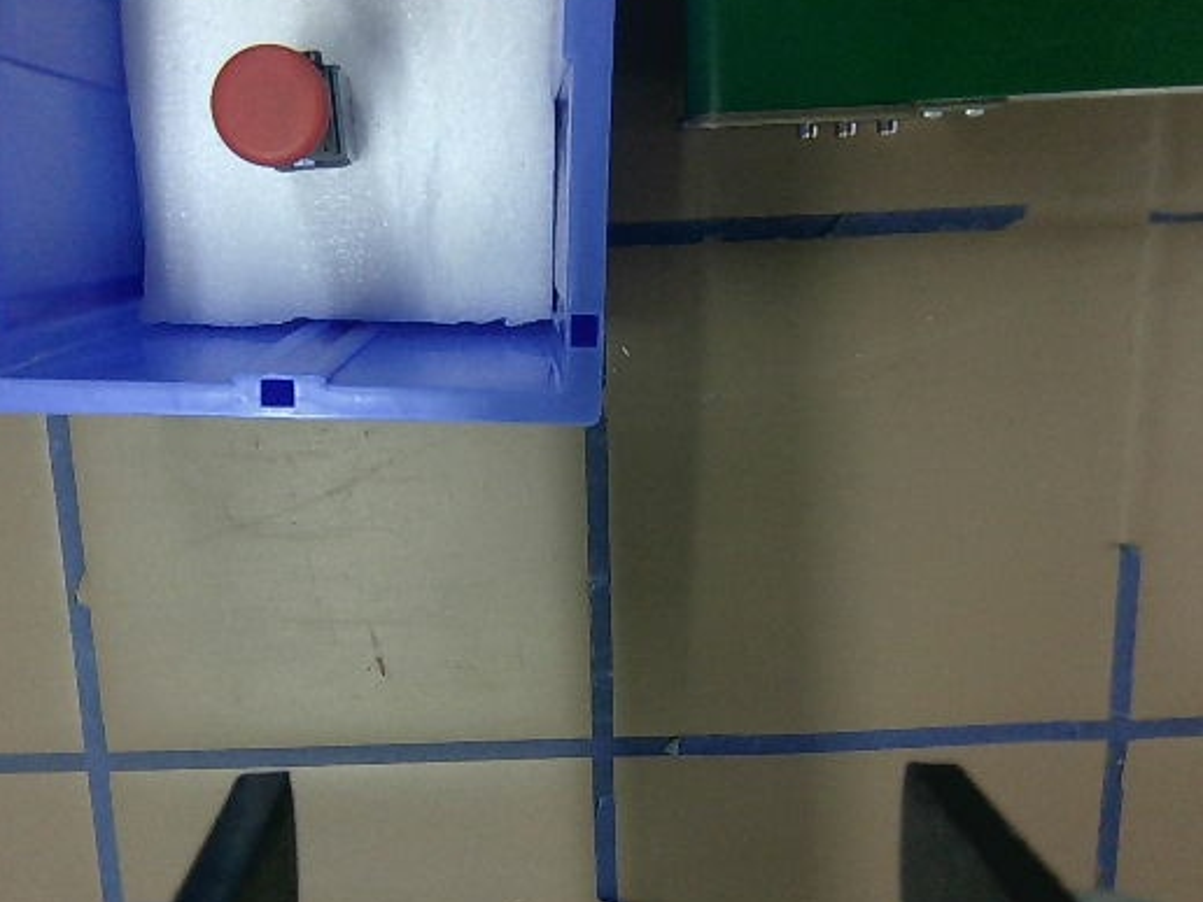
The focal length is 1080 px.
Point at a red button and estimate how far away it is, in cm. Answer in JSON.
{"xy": [271, 108], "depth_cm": 34.7}
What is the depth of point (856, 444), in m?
0.48
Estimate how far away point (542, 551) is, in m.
0.49
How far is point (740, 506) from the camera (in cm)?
48.7
